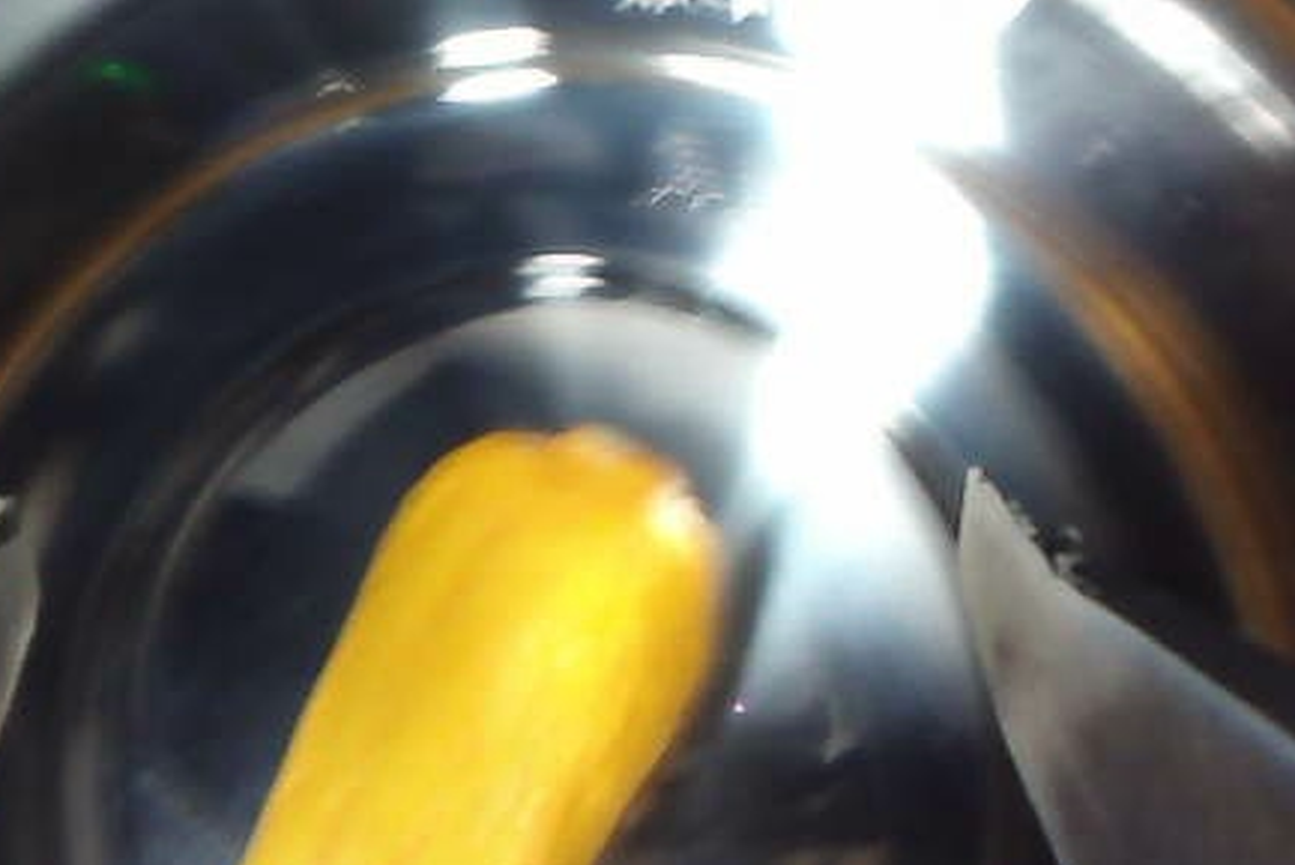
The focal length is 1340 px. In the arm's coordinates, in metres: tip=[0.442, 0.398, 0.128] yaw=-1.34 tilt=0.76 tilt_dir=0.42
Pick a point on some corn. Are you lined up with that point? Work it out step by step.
Corn: at (485, 719)
Where the gripper would land, going straight down: (538, 575)
Error right in the image ≈ -0.007 m
Error up in the image ≈ -0.015 m
Image right, in the arm's axes = (cos(yaw), sin(yaw)) = (cos(-1.34), sin(-1.34)) = (0.229, -0.973)
Image up, in the arm's axes = (-sin(yaw), cos(yaw)) = (0.973, 0.229)
Move = error right × image right + error up × image up = -0.007 × (0.229, -0.973) + (-0.015) × (0.973, 0.229) = (-0.016, 0.003) m
Target = tip + move = (0.442, 0.398) + (-0.016, 0.003) = (0.426, 0.401) m
Distance to move = √((-0.016)² + 0.003²) = 0.016 m
Lined up (within 0.02 m)? 0.016 < 0.02, so yes
